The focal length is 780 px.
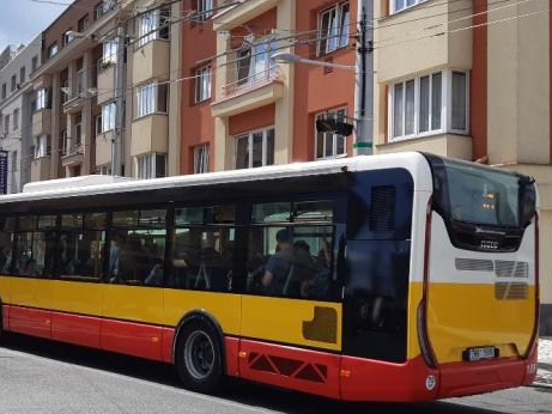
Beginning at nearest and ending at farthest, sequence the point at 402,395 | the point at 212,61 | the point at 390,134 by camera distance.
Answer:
the point at 402,395 < the point at 390,134 < the point at 212,61

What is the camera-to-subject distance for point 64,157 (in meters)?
42.9

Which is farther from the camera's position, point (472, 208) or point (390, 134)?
point (390, 134)

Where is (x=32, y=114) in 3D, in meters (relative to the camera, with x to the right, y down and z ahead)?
(-15.58, -5.96, 49.32)

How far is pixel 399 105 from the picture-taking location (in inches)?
728

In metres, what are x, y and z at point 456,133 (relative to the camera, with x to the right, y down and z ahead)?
(3.88, -1.58, 17.29)

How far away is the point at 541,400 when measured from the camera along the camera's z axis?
10240 millimetres

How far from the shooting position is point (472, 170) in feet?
26.7

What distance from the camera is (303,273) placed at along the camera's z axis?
834 cm

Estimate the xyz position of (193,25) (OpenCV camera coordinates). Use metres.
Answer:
(-3.08, -6.74, 29.13)

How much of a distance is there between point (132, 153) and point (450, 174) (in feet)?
81.9

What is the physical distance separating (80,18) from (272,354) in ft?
119

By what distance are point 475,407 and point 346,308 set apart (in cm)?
272

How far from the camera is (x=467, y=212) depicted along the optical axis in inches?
313

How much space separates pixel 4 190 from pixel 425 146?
4206 centimetres

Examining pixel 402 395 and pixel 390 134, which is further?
pixel 390 134

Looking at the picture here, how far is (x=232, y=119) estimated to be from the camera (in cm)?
2558

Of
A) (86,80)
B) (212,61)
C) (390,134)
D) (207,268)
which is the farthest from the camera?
(86,80)

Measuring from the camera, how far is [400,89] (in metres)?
18.5

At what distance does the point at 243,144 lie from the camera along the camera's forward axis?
25.5 m

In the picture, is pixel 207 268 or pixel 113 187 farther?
pixel 113 187

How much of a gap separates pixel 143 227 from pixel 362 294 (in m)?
3.98

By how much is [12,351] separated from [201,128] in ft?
52.6
